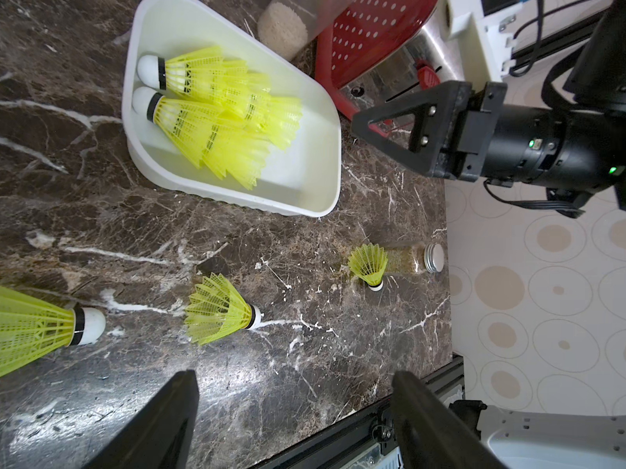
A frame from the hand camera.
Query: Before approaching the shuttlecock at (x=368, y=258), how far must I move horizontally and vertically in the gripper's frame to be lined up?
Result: You'd move 128 mm right and 147 mm down.
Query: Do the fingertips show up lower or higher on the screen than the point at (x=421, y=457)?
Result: In the photo, the fingertips appear higher than the point at (x=421, y=457).
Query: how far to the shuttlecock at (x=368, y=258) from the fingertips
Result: That's about 372 mm.
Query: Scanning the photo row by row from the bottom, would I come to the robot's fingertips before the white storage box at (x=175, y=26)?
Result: Yes.
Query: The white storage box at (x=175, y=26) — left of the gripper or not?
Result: yes
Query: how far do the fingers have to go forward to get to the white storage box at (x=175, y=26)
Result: 239 mm along the approach axis.
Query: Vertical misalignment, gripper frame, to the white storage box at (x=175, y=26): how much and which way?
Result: Shift 140 mm up to line up.
